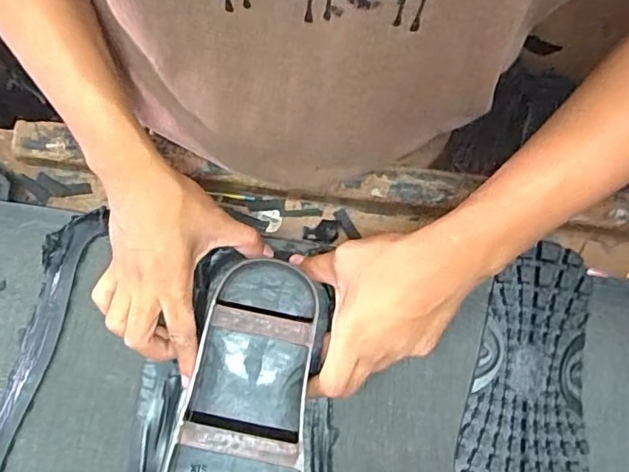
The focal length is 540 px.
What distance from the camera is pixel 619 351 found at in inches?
18.11

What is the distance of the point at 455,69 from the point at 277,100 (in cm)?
10.8

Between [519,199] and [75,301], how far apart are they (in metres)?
0.343

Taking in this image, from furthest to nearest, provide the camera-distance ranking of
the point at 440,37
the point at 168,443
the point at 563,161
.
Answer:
1. the point at 168,443
2. the point at 563,161
3. the point at 440,37

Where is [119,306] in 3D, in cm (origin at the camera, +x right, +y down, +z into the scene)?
(-15.2, 5.4, 40.7)

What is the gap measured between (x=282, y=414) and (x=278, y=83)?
25.1 centimetres

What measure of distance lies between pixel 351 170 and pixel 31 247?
274mm

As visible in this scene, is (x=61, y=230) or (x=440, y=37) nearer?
(x=440, y=37)

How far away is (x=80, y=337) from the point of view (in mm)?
429

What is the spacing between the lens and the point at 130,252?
0.401m

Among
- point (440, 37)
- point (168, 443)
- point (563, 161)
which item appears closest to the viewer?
point (440, 37)

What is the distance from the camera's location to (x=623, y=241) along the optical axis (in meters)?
0.538

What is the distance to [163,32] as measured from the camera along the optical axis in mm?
297

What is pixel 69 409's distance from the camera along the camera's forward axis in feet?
1.372

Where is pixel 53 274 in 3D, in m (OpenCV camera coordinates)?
(-0.216, 0.032, 0.430)

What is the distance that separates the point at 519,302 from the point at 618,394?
0.347 ft

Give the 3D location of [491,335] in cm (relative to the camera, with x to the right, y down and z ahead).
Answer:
(14.1, 8.2, 45.0)

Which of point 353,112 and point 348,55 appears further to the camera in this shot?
point 353,112

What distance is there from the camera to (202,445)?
0.377 metres

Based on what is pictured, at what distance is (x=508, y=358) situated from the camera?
1.463ft

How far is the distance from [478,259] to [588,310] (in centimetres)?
14.9

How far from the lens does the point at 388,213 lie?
1.739 ft
